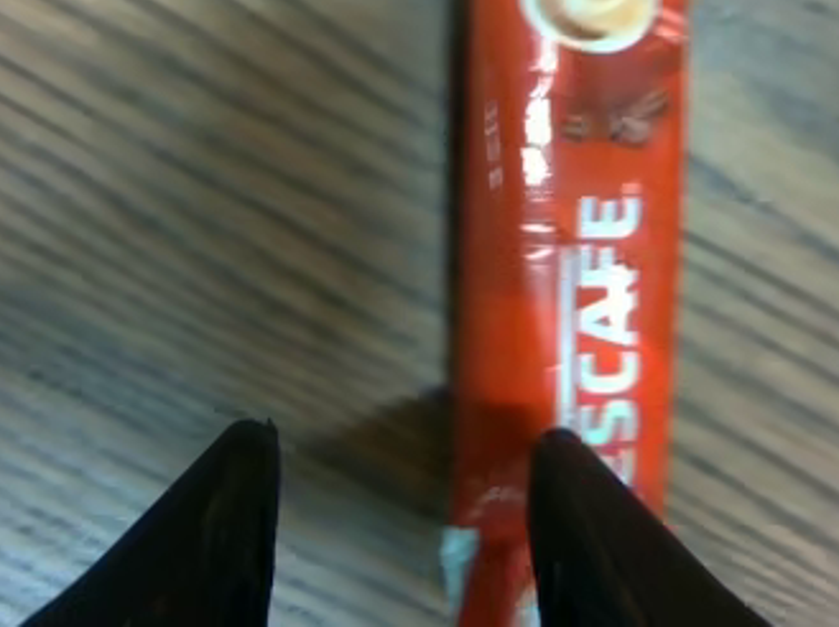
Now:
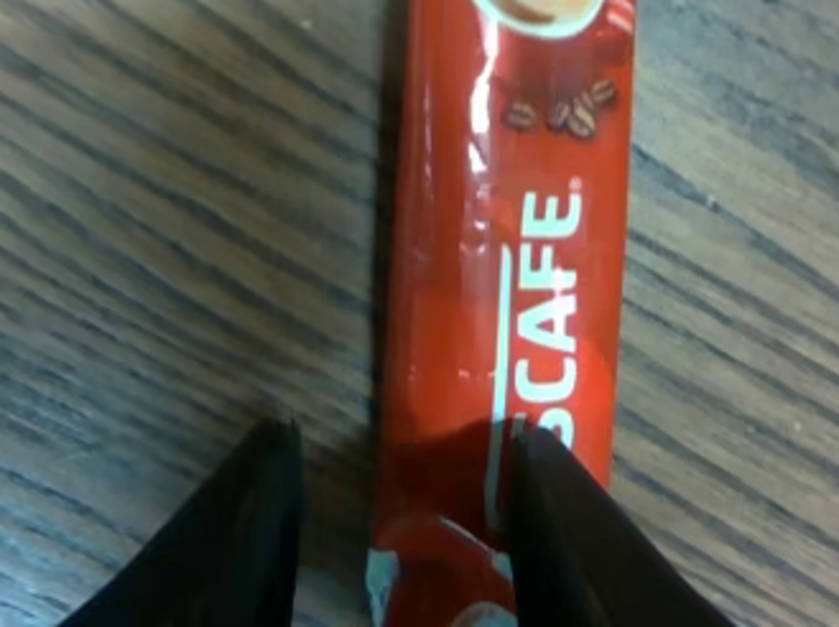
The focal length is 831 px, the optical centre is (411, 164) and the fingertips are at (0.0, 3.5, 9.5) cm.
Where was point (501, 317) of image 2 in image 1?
[562, 313]
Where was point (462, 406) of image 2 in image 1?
[529, 397]
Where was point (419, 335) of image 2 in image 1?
[486, 330]
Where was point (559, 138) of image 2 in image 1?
[614, 146]
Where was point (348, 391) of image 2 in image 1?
[424, 383]
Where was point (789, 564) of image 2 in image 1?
out of view
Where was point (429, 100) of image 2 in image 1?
[492, 113]
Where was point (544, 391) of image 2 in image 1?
[606, 382]
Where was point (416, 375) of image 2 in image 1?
[485, 368]
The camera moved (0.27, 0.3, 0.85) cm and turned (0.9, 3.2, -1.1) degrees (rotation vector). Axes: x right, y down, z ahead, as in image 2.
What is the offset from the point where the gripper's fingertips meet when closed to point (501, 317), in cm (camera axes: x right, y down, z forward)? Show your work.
Same point in image 1: (562, 313)
Lens distortion: small, but the point shifts too little to triangulate reliably
Depth ~ 9.2 cm
Right of the camera = (x - centre x) * depth / focal length = (501 - 411) * 9.2 / 831 = 1.0 cm
Down from the camera = (y - centre y) * depth / focal length = (317 - 164) * 9.2 / 831 = 1.7 cm
From the fingertips = (right, down, depth) - fingertips = (1.0, 1.7, 9.2) - (0.0, 3.5, 9.5) = (1.0, -1.8, -0.3) cm
Would closing now pinch that exact spot? maybe
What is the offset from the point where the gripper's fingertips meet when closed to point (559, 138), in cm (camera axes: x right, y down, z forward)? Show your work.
Same point in image 1: (614, 146)
Lens distortion: small
With the camera's turn undone = (614, 146) rotated by (-0.9, -3.2, 1.1) degrees = (566, 163)
Shift in y = 163 - 138 = 25 px
Pixels from centre = 163 - 164 = -1 px
Depth = (focal length * move down - pixels from centre * move ahead) / shift = (831 * 0.3 - (-1) * 0.85) / 25 = (249.3 - (-0.85)) / 25 = 250.15 / 25 = 10.0 cm
Right of the camera = (x - centre x) * depth / focal length = (559 - 411) * 10.0 / 831 = 1.8 cm
Down from the camera = (y - centre y) * depth / focal length = (138 - 164) * 10.0 / 831 = -0.3 cm
From the fingertips = (right, down, depth) - fingertips = (1.8, -0.3, 10.0) - (0.0, 3.5, 9.5) = (1.8, -3.8, 0.5) cm
Would closing now pinch that exact spot? no
